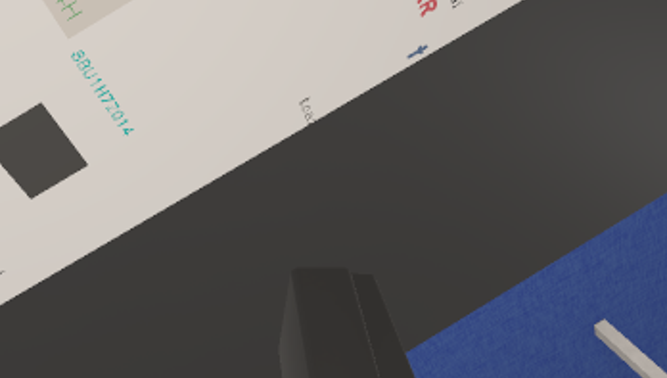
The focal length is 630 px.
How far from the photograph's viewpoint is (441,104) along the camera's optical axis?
0.263 metres

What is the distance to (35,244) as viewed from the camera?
21.1cm

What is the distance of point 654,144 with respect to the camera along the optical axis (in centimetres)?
33.7

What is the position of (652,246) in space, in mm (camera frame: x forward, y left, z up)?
(2151, -915, -177)

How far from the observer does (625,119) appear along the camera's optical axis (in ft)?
1.041

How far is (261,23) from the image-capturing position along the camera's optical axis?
20.8cm

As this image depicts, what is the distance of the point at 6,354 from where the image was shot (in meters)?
0.231

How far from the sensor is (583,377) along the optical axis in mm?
2467

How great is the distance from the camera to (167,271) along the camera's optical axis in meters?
0.246

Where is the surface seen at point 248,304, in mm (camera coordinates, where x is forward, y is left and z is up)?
(277, 40, -51)

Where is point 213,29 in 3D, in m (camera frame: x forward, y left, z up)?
(0.201, 0.040, 0.052)

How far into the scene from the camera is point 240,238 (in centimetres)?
25.4
